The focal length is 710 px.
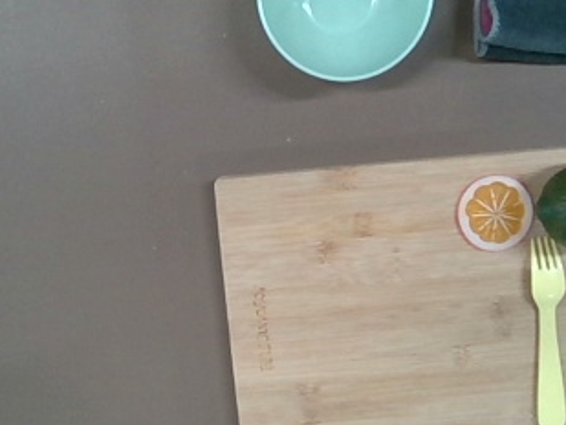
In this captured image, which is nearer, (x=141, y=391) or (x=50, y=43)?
(x=50, y=43)

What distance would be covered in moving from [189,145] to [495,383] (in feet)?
1.006

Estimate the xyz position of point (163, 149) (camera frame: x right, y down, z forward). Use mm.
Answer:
(-93, -49, 550)

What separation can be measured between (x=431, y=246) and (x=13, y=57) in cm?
35.3

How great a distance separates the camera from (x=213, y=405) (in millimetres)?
585

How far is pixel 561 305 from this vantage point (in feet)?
1.814

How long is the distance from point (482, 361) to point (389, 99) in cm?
21.9

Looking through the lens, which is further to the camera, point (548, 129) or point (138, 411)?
point (138, 411)

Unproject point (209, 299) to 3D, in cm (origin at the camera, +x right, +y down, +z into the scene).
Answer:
(-5.9, 6.9, 57.0)

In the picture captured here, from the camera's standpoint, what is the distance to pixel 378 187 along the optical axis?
54.1 cm

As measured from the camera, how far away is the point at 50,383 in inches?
22.93

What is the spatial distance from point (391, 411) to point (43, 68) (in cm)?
38.4

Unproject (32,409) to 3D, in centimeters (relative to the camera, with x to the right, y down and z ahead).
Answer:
(-20.8, 16.3, 58.6)

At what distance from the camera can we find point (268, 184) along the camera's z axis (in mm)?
542

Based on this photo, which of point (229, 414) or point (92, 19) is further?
point (229, 414)

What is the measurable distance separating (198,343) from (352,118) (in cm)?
21.8

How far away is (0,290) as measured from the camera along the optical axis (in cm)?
56.9

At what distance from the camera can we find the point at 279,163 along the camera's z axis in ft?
1.809

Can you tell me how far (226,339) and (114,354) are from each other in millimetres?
92

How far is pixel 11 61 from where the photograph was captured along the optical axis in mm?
539

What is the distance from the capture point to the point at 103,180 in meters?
0.554
